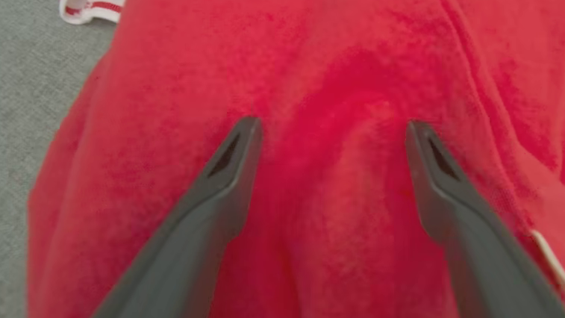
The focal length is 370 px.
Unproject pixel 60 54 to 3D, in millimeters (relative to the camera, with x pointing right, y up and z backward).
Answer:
(-85, 40, -143)

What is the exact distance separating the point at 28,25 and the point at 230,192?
0.415 feet

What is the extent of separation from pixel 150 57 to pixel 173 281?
0.217 ft

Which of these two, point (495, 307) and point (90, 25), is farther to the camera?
point (90, 25)

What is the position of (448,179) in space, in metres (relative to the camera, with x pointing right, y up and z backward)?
(0.037, -0.005, -0.079)

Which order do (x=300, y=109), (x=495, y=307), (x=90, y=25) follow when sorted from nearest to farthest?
(x=495, y=307)
(x=300, y=109)
(x=90, y=25)

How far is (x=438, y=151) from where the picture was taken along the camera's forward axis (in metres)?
0.086

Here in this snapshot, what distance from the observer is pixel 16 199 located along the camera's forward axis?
0.418 feet

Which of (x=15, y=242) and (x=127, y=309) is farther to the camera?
(x=15, y=242)

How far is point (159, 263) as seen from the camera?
0.071m

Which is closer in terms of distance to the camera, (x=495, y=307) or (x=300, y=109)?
(x=495, y=307)

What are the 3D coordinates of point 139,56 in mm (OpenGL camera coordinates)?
(-42, 30, -107)

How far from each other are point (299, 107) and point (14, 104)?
0.107 metres

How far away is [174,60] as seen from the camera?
107 millimetres

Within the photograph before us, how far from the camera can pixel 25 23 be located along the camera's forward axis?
14.8cm

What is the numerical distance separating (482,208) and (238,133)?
0.198 ft

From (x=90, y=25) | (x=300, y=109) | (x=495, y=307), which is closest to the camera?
(x=495, y=307)

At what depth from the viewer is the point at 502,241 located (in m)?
0.068

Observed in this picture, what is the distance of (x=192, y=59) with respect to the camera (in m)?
0.107

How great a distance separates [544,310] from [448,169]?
1.35 inches

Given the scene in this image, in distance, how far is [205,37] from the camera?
109 millimetres

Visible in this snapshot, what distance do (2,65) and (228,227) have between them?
0.122 m

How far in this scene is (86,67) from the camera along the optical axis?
14.0 cm
